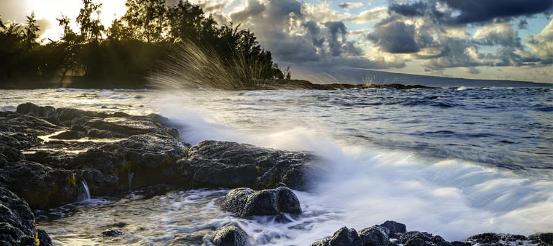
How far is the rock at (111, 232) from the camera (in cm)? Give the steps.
Edges: (101, 233), (122, 232)
Real span: about 22.3 cm
Span in pixels = sqrt((122 - 101)^2 + (233 - 232)^2) = 21 px
Focal length: about 390 px
Distance = focal length * real span / span in pixels = 390 * 22.3 / 21 = 414.1 cm
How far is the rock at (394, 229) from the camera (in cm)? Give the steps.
Edges: (379, 225), (406, 230)
Real span: about 30.4 cm
Span in pixels = sqrt((406 - 379)^2 + (230 - 225)^2) = 27 px
Distance = focal length * real span / span in pixels = 390 * 30.4 / 27 = 439.1 cm
